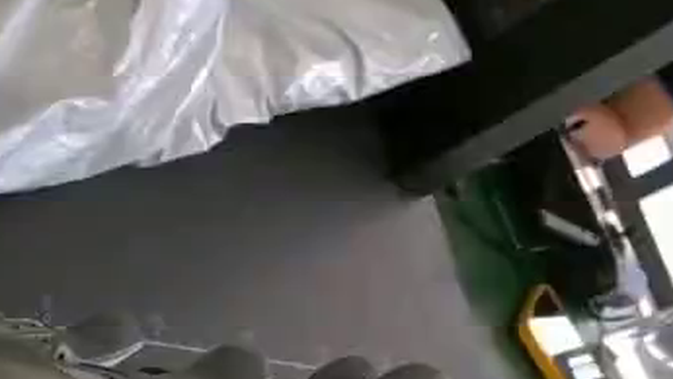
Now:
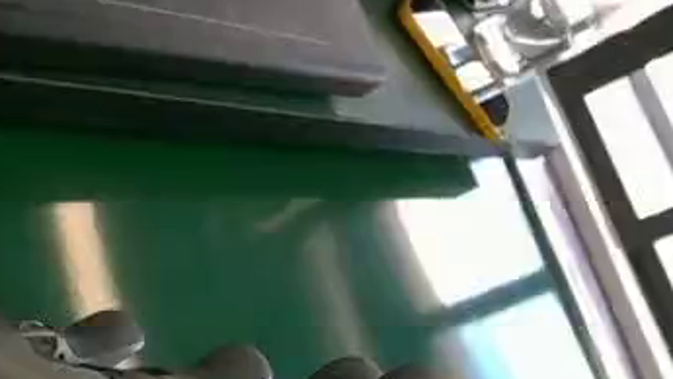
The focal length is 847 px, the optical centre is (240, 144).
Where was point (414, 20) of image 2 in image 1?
[531, 331]
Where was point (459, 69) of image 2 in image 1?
out of view
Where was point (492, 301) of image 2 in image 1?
out of view
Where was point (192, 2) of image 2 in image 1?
[277, 340]
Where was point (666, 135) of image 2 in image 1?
out of view
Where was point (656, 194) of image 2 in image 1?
out of view
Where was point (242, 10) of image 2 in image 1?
[336, 347]
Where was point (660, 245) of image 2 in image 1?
out of view
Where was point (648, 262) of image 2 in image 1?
out of view
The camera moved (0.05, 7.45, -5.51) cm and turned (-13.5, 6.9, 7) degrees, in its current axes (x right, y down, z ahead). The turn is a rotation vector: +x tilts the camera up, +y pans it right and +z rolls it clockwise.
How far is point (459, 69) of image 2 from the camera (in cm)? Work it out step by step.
Same point in image 1: out of view, so can't triangulate
Depth by eye ≈ 79.6 cm
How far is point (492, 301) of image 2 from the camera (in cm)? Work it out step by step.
Same point in image 1: out of view, so can't triangulate
Depth by eye ≈ 78.0 cm
